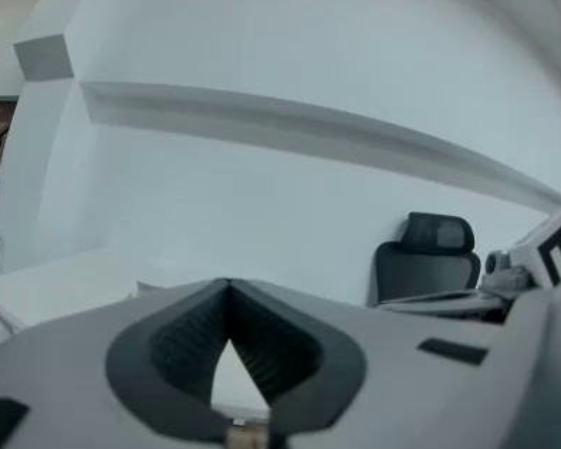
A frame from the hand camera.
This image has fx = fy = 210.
How far would I have to move to get from the point at (149,9) to the point at (402,253) in a straight line in inches? Return JSON.
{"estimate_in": 62.0}
Range to the point at (368,137) in inches? Return JSON.
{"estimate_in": 36.2}
At what distance from the camera does the point at (286,161) appear in inches? Return JSON.
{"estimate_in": 33.8}
Judging by depth only, is the point at (188,83) nearer to the viewer than the point at (372,73)? Return JSON.
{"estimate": true}
What is the distance between the camera and the point at (64,225) in inches? Return JSON.
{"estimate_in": 26.5}
